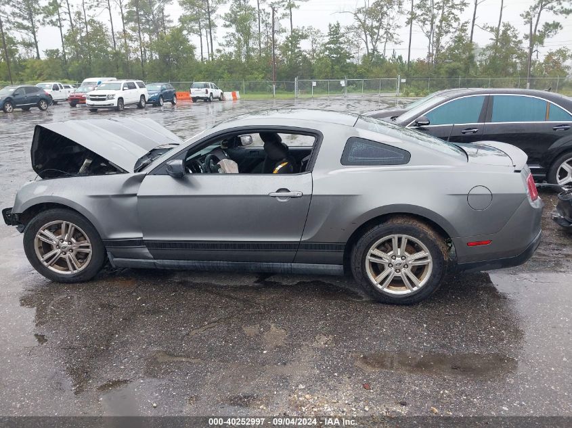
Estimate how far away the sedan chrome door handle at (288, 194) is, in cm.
383.8
